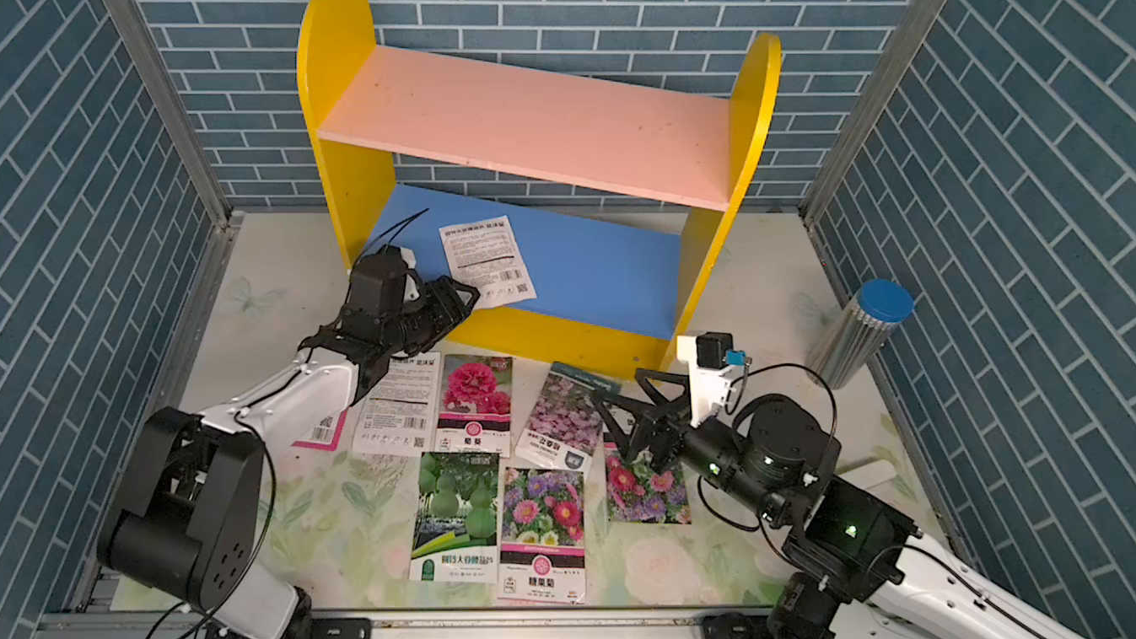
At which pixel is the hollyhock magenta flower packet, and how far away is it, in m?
(476, 397), 0.975 m
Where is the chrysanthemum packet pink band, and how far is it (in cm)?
(543, 517), 85.4 cm
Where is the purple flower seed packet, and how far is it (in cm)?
(564, 426), 93.6 cm
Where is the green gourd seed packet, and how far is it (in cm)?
(455, 536), 83.4 cm
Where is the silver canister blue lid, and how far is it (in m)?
(859, 332), 0.881 m
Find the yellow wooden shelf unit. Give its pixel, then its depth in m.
(627, 197), 0.713 m
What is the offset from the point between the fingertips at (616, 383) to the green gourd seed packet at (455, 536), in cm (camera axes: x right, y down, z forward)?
-19.0, 23.0, 13.1
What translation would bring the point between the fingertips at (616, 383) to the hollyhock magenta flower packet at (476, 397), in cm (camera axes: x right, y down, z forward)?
-16.7, 7.3, 27.3
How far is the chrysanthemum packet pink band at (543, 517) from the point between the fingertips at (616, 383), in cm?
27.0
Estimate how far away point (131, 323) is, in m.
0.97
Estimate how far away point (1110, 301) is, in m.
0.67
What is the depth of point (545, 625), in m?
0.78
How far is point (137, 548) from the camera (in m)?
0.45
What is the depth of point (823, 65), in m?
1.03
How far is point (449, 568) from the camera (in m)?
0.81
